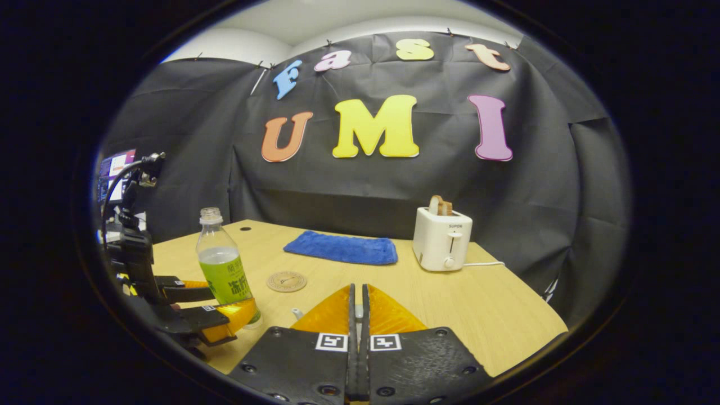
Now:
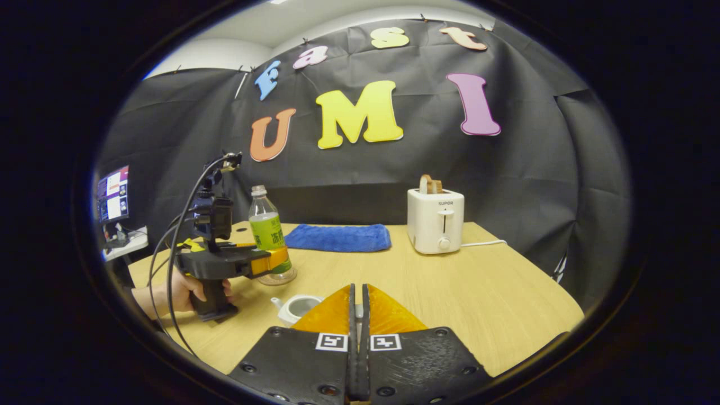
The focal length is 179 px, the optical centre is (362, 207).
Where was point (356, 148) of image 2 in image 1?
[371, 161]
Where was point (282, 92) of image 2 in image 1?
[301, 94]
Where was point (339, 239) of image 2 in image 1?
[347, 250]
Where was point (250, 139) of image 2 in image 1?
[263, 138]
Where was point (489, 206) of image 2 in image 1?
[492, 229]
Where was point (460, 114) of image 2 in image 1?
[476, 137]
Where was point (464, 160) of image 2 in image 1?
[474, 182]
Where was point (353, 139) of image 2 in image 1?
[369, 152]
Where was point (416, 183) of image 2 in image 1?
[426, 202]
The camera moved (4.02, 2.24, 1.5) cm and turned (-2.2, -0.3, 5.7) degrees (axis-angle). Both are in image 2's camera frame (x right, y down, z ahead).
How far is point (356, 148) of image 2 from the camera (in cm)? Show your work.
Match in image 1: (371, 161)
Lens distortion: too large to triangulate
Estimated depth ≈ 66.4 cm
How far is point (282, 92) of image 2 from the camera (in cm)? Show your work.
Match in image 1: (301, 94)
Lens distortion: too large to triangulate
Estimated depth ≈ 76.3 cm
